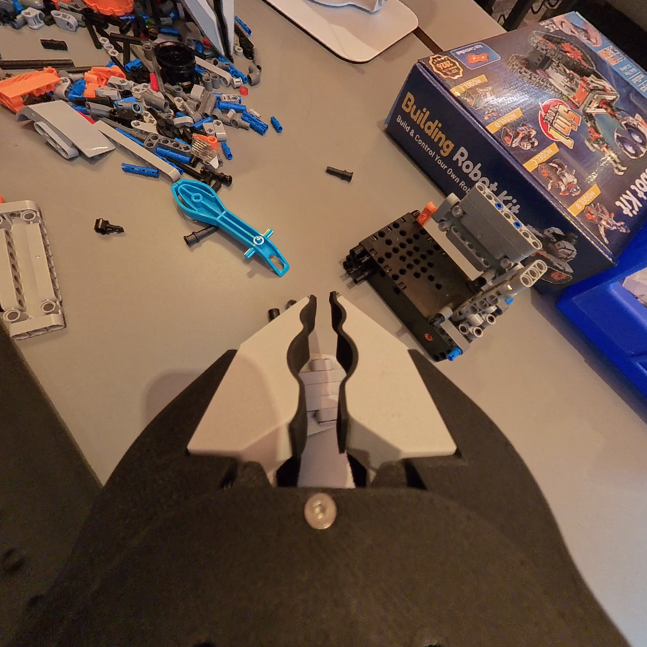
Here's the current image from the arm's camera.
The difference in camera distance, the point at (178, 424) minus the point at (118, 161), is -134 mm.
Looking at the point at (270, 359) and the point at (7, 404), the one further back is the point at (7, 404).
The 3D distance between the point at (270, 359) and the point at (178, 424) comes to 32 mm.
